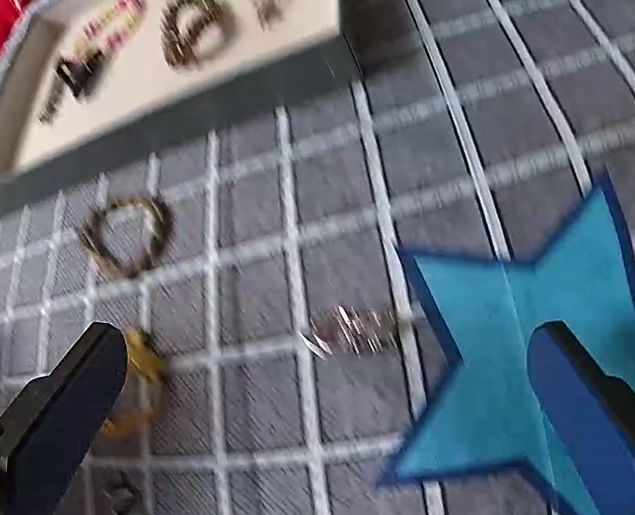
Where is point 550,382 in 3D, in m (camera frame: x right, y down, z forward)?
(0.053, 0.031, 0.099)

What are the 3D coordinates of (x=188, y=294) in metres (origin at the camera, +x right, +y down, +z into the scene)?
(-0.057, 0.017, 0.207)

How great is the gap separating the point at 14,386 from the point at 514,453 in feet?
0.842

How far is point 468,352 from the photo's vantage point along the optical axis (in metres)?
0.155

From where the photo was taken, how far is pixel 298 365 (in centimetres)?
17.6

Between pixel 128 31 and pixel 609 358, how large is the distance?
1.173ft

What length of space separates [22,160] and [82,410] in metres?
0.297

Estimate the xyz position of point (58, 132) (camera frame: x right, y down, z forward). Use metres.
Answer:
(-0.187, -0.084, 0.298)

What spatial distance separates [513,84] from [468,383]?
12.4 centimetres

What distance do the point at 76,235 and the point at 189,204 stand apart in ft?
0.274

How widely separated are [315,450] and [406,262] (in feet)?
0.251

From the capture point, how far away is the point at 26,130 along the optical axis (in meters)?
0.321

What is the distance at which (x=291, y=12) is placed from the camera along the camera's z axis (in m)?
0.249

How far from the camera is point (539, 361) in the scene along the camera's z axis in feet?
0.346

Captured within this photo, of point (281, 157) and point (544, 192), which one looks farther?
point (281, 157)

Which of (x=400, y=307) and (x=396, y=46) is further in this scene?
(x=396, y=46)

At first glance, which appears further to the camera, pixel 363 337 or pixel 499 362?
pixel 363 337

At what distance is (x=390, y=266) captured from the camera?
17.6cm

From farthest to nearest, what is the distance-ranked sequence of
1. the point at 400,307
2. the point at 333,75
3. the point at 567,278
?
1. the point at 333,75
2. the point at 400,307
3. the point at 567,278

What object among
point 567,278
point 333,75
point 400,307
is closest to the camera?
point 567,278

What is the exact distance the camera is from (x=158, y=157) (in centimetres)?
24.7

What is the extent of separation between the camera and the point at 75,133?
0.942 ft

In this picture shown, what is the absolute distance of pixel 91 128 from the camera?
281mm
